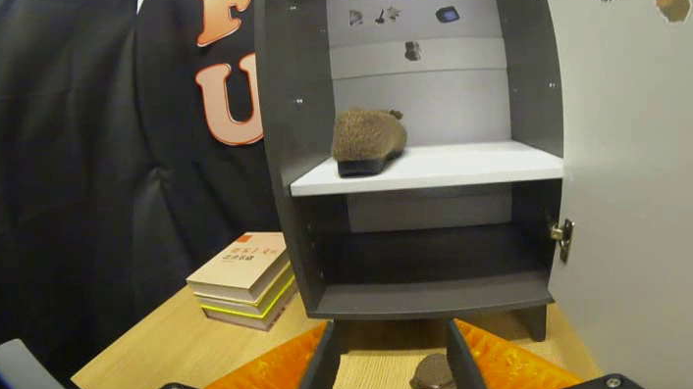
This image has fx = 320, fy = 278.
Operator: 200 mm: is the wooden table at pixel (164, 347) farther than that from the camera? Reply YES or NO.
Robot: YES
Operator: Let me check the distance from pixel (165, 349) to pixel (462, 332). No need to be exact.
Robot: 589 mm
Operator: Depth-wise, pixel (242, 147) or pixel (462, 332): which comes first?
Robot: Pixel (462, 332)
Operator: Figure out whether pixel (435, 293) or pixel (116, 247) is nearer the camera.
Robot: Pixel (435, 293)
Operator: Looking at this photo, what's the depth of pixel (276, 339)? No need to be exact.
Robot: 492 mm
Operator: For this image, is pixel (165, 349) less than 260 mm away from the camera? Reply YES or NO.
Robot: NO
